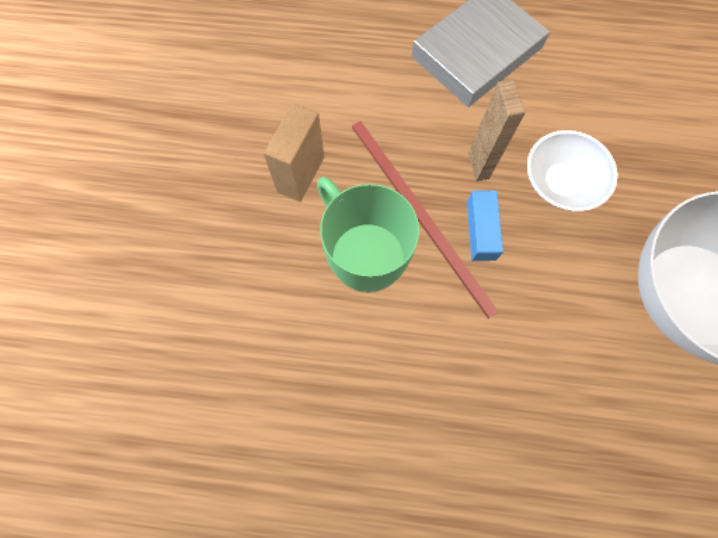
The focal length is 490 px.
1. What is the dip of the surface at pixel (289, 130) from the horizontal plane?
0°.
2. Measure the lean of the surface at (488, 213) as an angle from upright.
90°.
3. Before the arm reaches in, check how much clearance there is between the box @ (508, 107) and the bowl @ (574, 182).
32 mm.
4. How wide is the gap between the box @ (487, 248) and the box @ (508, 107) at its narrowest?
23 mm.
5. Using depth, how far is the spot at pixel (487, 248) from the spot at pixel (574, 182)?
132 mm.
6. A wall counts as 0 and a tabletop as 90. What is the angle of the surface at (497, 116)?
0°.
